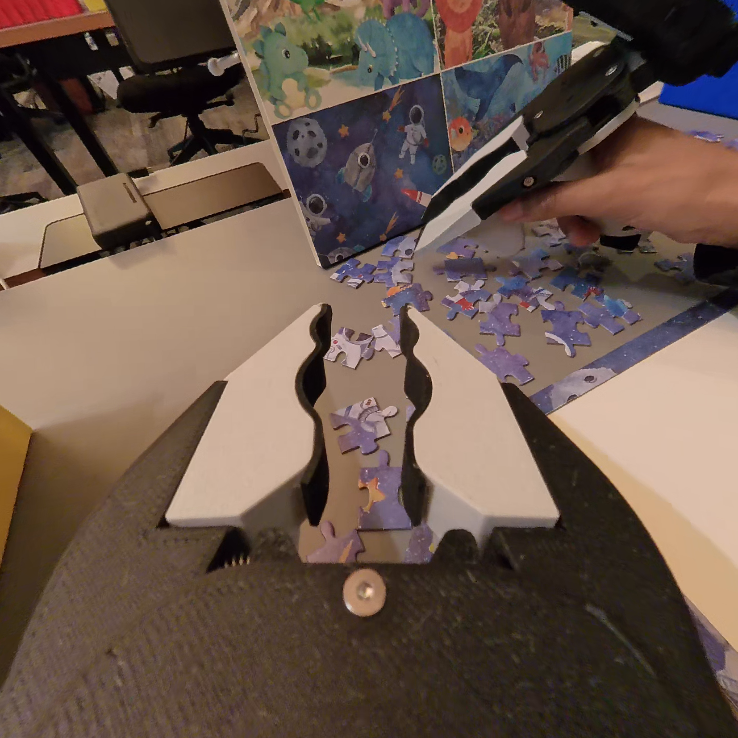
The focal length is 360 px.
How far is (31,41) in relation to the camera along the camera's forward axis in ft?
3.43

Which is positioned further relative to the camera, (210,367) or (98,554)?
(210,367)

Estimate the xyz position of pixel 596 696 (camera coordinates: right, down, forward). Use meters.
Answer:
(0.026, 0.037, 0.044)

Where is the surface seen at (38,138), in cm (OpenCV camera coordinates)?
(-132.6, -93.8, 140.0)

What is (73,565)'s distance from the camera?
59 mm

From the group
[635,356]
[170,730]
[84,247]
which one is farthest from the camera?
[84,247]

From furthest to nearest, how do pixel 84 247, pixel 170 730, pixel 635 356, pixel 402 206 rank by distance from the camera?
1. pixel 84 247
2. pixel 402 206
3. pixel 635 356
4. pixel 170 730

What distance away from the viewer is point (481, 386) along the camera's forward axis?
0.308 feet

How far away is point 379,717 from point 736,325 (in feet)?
1.03

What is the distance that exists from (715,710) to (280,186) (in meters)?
0.47

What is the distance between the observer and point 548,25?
0.30 m

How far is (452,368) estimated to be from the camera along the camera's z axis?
100 millimetres

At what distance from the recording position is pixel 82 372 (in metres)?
0.27

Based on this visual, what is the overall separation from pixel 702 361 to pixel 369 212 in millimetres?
256

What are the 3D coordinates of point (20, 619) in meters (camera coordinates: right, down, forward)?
(-0.163, 0.116, 0.178)

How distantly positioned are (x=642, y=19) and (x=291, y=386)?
23.5cm

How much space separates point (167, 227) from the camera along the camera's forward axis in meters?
0.38

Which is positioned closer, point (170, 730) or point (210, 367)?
point (170, 730)

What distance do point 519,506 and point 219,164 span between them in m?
0.54

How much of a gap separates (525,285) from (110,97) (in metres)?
4.25

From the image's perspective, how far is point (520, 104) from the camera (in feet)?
1.05

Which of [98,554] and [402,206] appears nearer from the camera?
[98,554]

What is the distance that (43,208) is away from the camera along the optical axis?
42.9 centimetres
